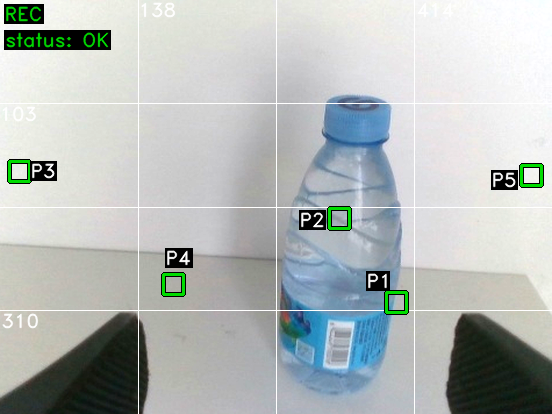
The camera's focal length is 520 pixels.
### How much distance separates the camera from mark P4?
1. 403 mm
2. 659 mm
1. 403 mm

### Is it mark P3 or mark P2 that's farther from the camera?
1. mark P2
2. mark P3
2. mark P3

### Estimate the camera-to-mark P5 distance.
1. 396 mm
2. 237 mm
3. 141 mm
1. 396 mm

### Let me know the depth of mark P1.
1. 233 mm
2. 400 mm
2. 400 mm

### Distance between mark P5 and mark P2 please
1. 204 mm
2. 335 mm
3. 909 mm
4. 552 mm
1. 204 mm

